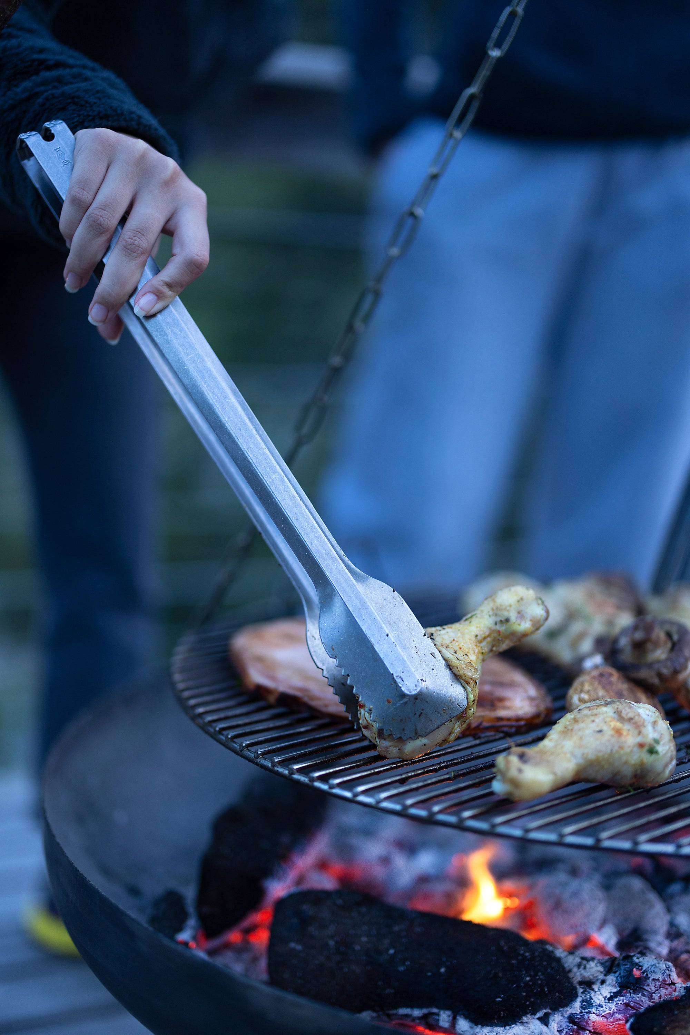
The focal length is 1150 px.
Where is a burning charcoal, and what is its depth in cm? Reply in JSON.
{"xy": [408, 959], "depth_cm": 68.3}
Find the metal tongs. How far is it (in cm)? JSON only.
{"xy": [283, 510], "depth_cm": 59.1}
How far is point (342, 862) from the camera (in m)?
0.835
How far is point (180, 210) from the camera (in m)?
0.604
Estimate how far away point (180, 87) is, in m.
0.886
